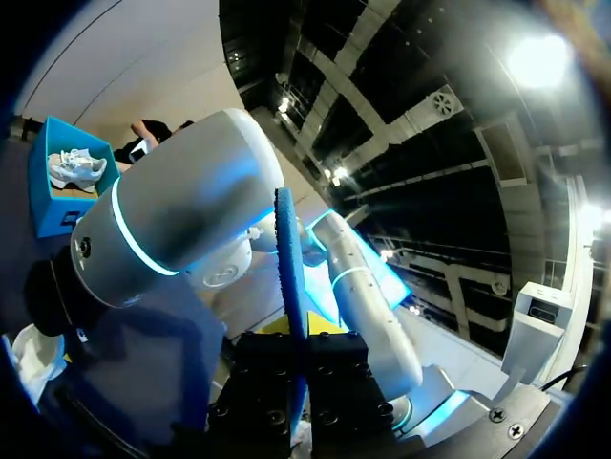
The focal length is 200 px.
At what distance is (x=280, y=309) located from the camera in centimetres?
201.7

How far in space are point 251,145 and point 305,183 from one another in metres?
2.176

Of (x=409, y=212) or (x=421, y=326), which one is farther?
(x=409, y=212)

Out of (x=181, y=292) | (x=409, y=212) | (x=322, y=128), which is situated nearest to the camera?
(x=181, y=292)

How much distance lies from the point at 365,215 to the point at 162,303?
7000mm

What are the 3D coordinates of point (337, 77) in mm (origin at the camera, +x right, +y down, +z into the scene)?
(858, -3974, 3968)

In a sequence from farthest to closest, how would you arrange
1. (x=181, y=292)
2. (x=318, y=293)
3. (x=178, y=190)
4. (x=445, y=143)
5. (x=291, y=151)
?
(x=291, y=151), (x=445, y=143), (x=318, y=293), (x=181, y=292), (x=178, y=190)

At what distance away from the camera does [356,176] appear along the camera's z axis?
6294 mm

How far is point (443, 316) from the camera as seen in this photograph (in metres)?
5.877

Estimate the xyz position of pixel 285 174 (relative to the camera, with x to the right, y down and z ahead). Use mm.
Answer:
(-205, -686, 2252)

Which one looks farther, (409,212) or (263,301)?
(409,212)

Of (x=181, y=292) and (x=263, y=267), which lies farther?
(x=263, y=267)

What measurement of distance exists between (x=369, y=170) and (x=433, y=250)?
3.123 meters

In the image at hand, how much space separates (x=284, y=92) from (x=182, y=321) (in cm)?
736.6

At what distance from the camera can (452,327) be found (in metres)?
5.468

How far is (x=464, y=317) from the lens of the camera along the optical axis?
4.926 metres

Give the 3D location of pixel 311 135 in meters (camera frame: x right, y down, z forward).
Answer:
(0.274, -3.407, 6.389)

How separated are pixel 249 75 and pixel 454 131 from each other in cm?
609.9

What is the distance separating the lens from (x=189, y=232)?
0.362 feet

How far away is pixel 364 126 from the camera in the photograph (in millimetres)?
4580

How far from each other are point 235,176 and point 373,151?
562.2 cm

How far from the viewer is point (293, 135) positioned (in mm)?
7020

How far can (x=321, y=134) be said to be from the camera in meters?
6.052
